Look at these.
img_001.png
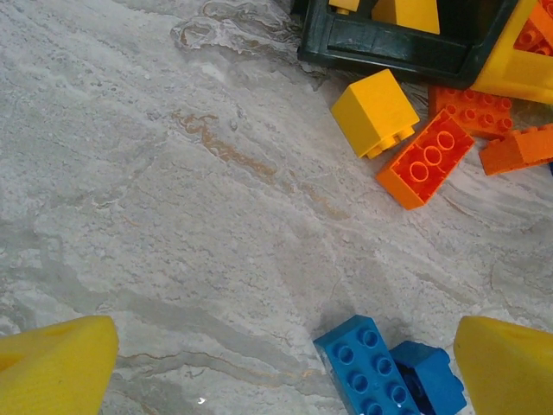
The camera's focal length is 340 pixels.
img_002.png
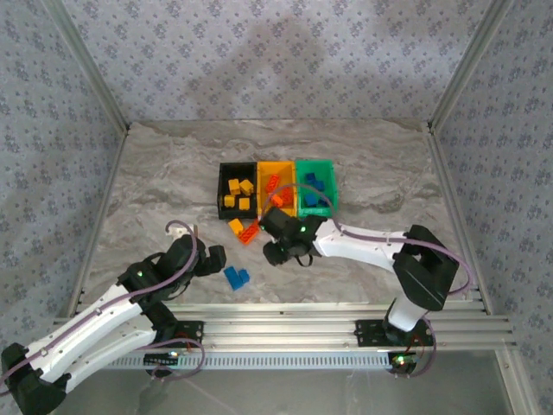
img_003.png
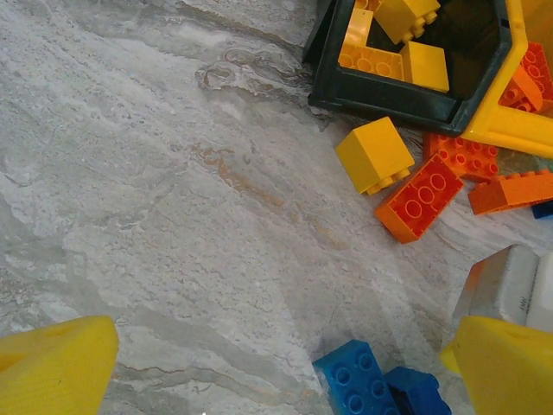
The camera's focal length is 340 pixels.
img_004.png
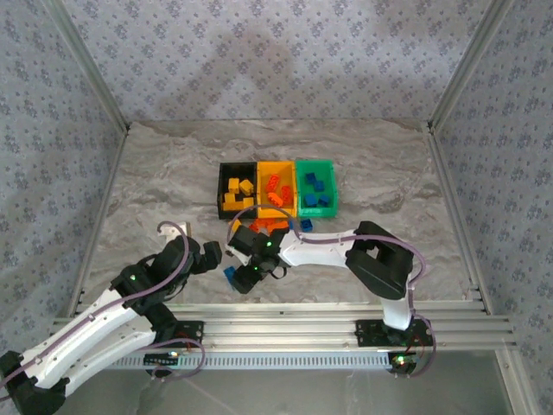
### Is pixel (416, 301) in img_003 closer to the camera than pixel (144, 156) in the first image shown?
no

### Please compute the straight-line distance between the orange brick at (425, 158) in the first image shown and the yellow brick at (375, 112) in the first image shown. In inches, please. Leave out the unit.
1.8

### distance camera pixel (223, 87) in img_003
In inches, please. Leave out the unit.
9.6

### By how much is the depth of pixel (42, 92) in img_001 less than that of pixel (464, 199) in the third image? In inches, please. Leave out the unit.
3.3

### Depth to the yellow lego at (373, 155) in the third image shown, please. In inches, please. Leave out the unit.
8.8

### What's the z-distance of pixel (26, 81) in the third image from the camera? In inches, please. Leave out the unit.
8.2

